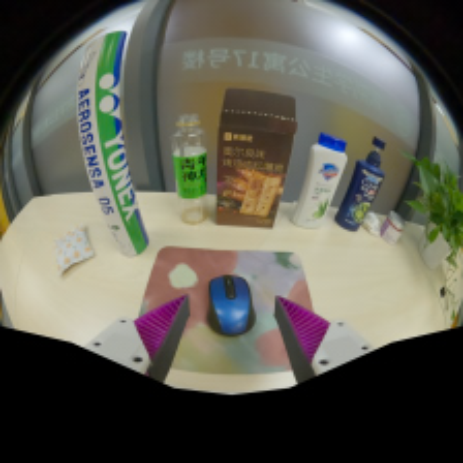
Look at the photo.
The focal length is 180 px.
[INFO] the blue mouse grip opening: 53 millimeters
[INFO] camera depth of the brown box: 270 millimeters
